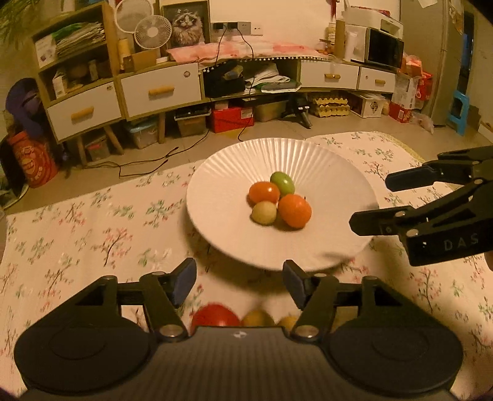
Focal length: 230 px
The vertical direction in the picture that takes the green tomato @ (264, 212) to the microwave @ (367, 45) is up.
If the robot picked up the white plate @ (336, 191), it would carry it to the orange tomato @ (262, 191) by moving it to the left in the frame.
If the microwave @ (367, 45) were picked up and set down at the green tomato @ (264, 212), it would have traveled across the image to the left.
